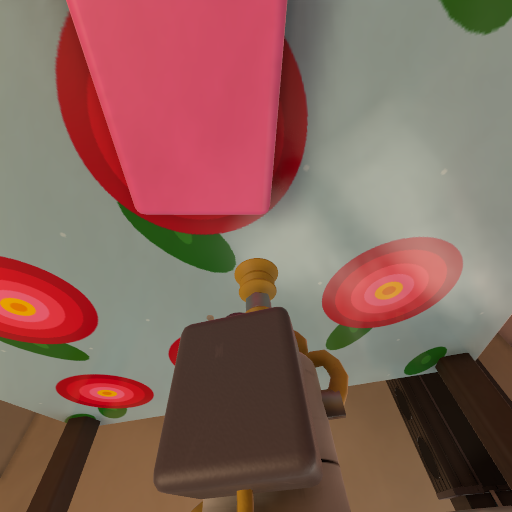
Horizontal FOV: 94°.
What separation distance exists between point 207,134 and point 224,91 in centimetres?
2.6

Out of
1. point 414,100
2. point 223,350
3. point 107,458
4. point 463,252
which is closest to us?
point 223,350

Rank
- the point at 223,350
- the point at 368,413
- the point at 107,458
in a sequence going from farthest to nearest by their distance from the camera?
the point at 107,458
the point at 368,413
the point at 223,350

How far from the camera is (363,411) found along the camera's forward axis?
1.168m

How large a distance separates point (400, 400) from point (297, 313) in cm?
92.1

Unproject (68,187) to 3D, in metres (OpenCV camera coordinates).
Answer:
(-0.160, -0.058, 0.202)

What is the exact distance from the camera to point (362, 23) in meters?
0.146

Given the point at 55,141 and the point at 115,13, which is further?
the point at 55,141

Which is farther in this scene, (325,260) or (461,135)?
(325,260)

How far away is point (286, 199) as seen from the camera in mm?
221

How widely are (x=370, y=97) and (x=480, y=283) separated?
1.004 feet

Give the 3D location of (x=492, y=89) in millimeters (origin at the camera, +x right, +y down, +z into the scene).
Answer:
(173, -122, 173)

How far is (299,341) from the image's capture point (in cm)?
9.6

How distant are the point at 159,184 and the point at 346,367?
0.473 metres

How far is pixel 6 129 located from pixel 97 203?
0.235 feet

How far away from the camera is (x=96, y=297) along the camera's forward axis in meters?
0.293

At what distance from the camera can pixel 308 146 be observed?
0.191 metres

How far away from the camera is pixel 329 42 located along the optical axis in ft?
0.495

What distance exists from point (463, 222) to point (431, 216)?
40mm

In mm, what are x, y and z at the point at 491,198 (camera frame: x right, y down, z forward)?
(232, -57, 234)

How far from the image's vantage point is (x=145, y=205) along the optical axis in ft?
0.604

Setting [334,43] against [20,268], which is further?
[20,268]

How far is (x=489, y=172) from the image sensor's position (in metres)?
0.215
